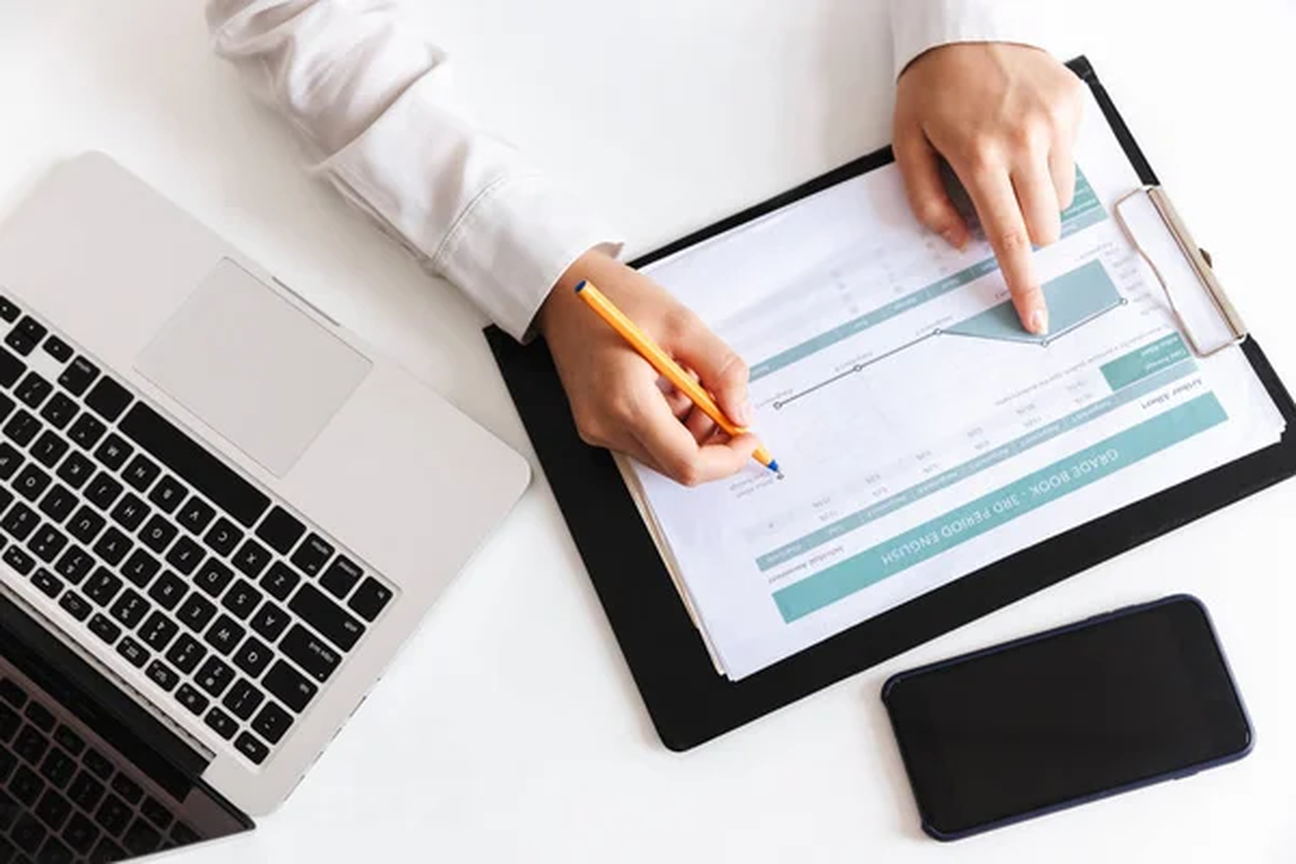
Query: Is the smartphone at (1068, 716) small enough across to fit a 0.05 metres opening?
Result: No
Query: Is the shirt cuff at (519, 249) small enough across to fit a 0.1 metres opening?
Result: Yes
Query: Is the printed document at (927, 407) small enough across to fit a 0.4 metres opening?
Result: Yes
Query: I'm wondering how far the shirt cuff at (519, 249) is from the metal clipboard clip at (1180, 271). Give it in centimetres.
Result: roughly 32.5 centimetres
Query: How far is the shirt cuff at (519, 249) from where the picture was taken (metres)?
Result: About 0.802 metres from the camera.
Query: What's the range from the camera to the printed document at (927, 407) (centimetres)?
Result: Estimated at 79.1 centimetres.
